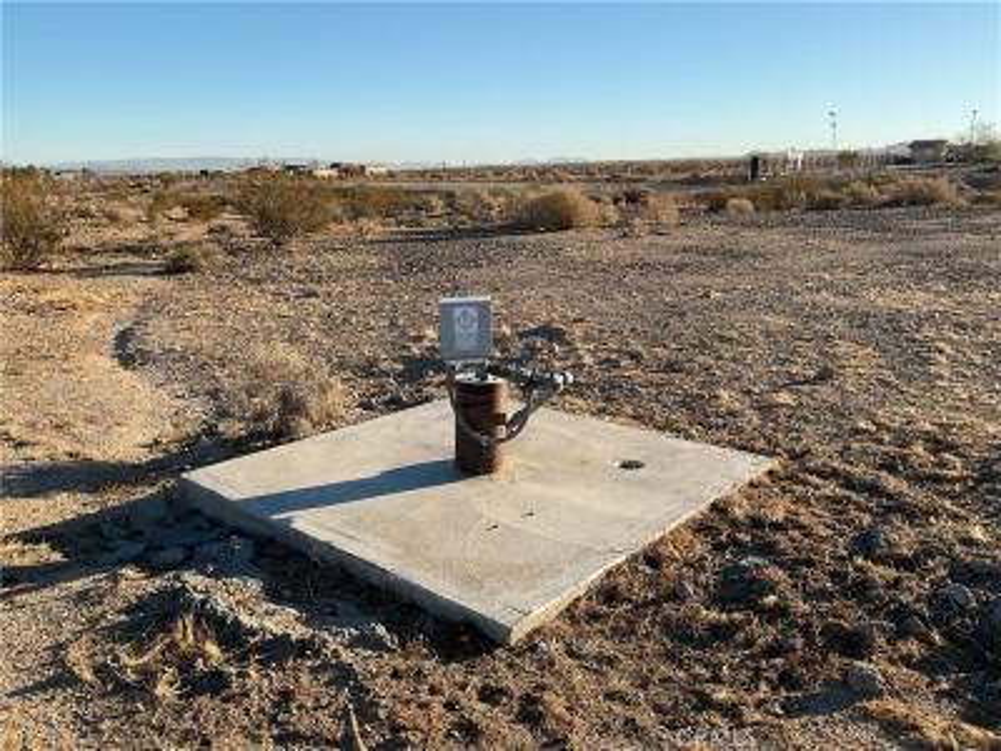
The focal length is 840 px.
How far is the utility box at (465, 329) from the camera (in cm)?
363.0
